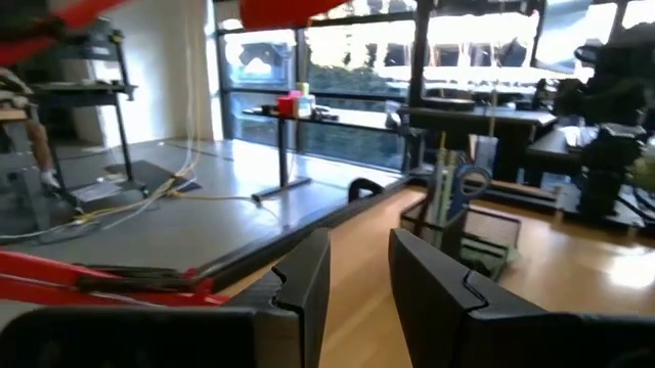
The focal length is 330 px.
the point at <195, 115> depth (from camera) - 4.44 m.
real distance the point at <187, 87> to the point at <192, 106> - 0.25 m.
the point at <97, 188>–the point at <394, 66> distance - 2.82 m.
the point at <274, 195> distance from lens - 2.98 m.
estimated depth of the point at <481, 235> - 0.52 m.
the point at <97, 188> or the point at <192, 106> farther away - The point at <192, 106>.
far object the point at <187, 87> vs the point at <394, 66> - The point at <187, 87>.
